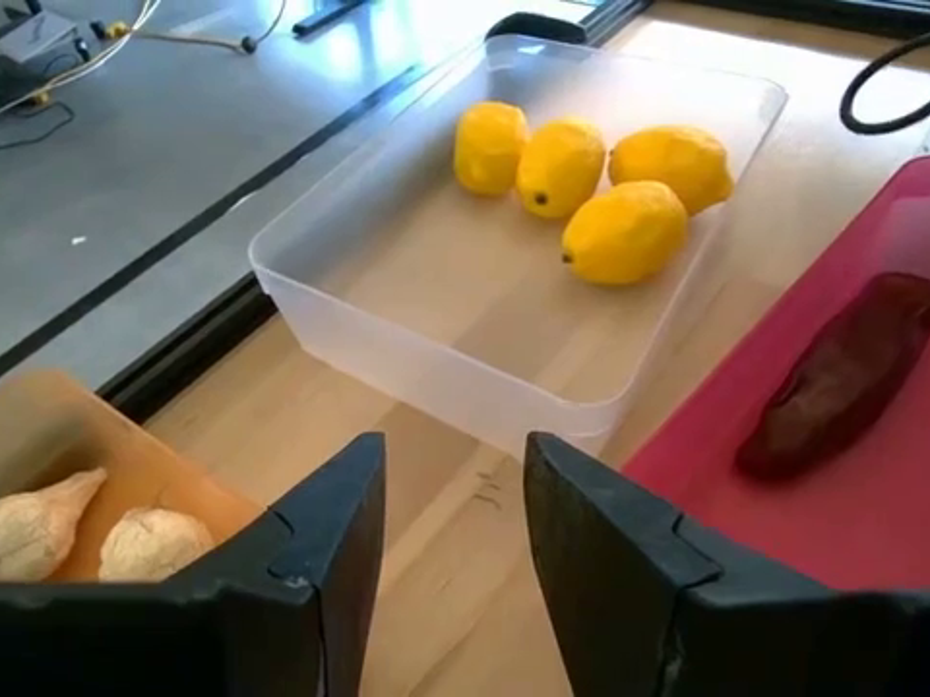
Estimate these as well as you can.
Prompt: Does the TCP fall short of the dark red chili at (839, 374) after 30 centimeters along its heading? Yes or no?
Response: no

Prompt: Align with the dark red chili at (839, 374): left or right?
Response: right

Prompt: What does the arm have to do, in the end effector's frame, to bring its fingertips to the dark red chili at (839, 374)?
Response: 17.1 centimeters to the right, 4.0 centimeters down, 14.3 centimeters forward

